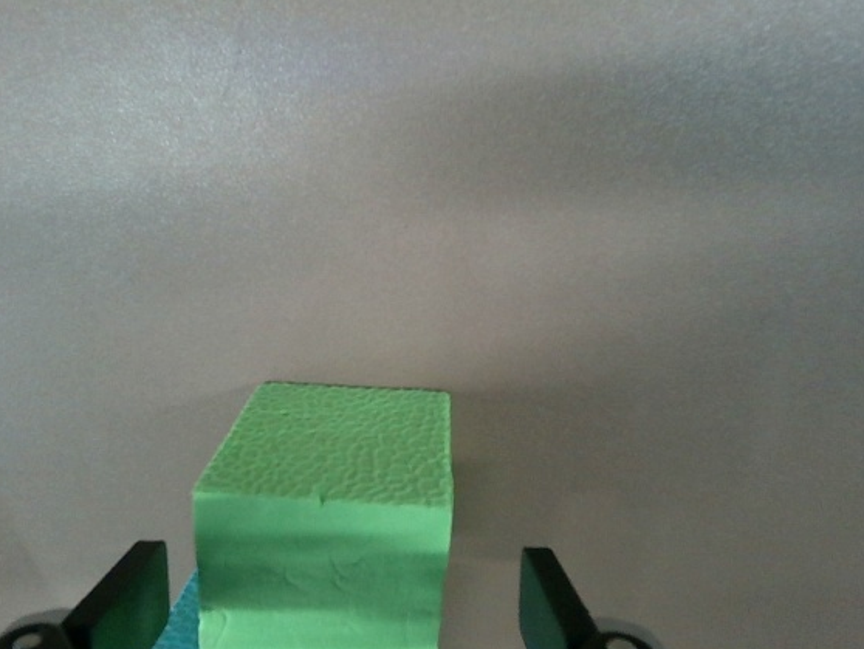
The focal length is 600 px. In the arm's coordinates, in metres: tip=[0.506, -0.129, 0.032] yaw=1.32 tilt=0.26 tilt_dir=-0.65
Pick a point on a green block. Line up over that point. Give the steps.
Green block: at (324, 553)
Where the gripper would land: (345, 577)
Offset right in the picture ≈ -0.001 m
Offset up in the picture ≈ 0.024 m
Picture right, in the arm's axes = (cos(yaw), sin(yaw)) = (cos(1.32), sin(1.32)) = (0.248, 0.969)
Picture up, in the arm's axes = (-sin(yaw), cos(yaw)) = (-0.969, 0.248)
Move = offset right × picture right + offset up × picture up = -0.001 × (0.248, 0.969) + 0.024 × (-0.969, 0.248) = (-0.024, 0.005) m
New position = tip + move = (0.506, -0.129) + (-0.024, 0.005) = (0.482, -0.124) m
Distance to move = √((-0.024)² + 0.005²) = 0.025 m
Already lined up (within 0.02 m)? 0.025 ≥ 0.02, so no
